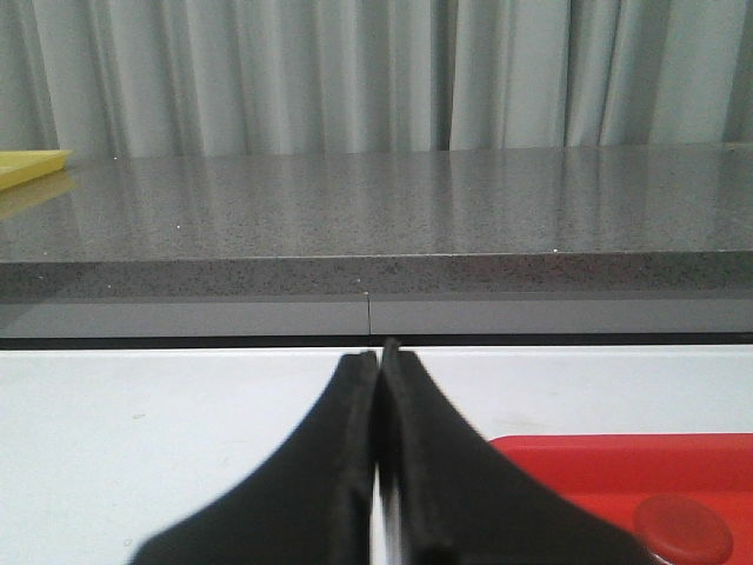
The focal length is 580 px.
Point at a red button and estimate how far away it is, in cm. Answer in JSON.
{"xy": [675, 526], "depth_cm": 24.7}
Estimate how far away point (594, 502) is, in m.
0.368
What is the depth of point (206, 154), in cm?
113.2
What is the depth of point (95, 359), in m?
0.576
